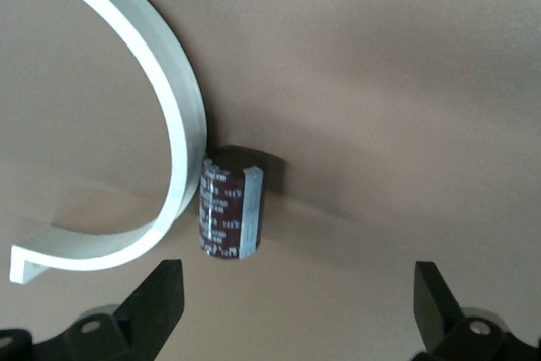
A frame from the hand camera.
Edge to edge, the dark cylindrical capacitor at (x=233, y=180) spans 0.028m.
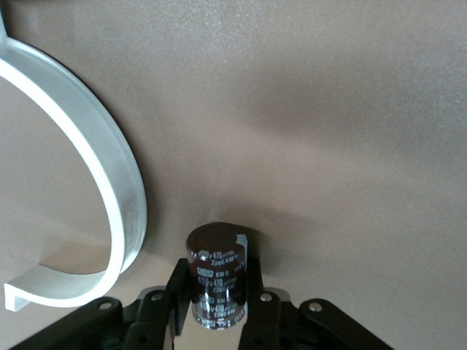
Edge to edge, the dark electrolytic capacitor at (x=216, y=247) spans 0.026m.
